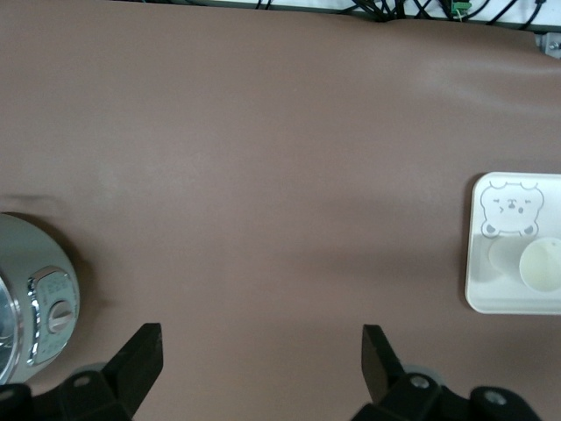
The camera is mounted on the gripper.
<question>How far from the camera would you say the tray seen at (516,303) is, in cm?</question>
<answer>53.9 centimetres.</answer>
<question>I'm wondering how far the spot at (418,81) is from the tray seen at (516,303). (in cm)</question>
<answer>38.5 centimetres.</answer>
<question>The spot at (447,88) is how far from the camera, in cm?</question>
<answer>52.1 centimetres.</answer>
<question>Which is closer: the spot at (388,365), the spot at (371,23)?</question>
<answer>The spot at (388,365).</answer>
